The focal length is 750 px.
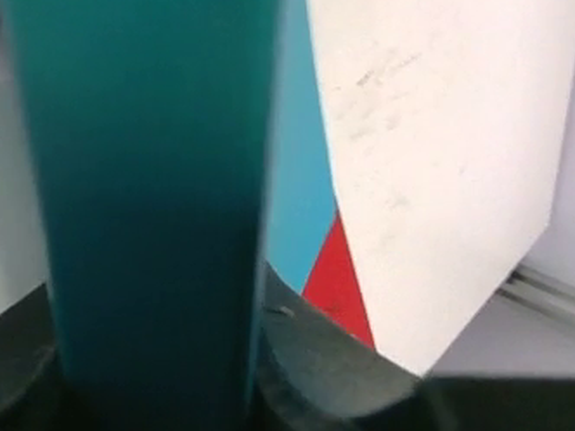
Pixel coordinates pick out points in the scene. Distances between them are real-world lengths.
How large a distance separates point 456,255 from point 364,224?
15.5 cm

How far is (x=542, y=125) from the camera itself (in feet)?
1.97

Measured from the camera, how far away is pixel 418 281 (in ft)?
1.67

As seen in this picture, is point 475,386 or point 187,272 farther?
point 187,272

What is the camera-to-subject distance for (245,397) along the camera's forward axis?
0.08 metres

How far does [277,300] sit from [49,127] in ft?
0.16

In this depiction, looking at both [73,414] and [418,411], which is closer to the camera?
[418,411]

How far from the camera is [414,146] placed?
0.43m

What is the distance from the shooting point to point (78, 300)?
7.2cm

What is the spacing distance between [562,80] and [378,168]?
0.848 feet

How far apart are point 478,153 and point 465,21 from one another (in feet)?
0.37

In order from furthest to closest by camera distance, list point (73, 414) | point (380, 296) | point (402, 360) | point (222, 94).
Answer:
point (402, 360) > point (380, 296) > point (73, 414) > point (222, 94)

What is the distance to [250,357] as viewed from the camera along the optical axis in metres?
0.08

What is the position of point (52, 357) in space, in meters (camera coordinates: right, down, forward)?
(-0.026, 0.016, 0.080)

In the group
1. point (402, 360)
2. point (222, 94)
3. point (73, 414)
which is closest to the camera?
point (222, 94)

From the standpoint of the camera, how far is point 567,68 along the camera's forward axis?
0.60m

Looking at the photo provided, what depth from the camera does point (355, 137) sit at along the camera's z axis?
0.38 m

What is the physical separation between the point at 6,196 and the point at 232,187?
0.17 metres

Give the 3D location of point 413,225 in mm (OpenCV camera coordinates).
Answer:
(73, 5, 470)

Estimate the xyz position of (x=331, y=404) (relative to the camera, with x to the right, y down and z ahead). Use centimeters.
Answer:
(0.3, 1.6, 6.7)

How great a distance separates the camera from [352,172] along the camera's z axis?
38.5 centimetres

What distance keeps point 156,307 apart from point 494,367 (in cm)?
67.2

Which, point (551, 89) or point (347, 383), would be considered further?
point (551, 89)
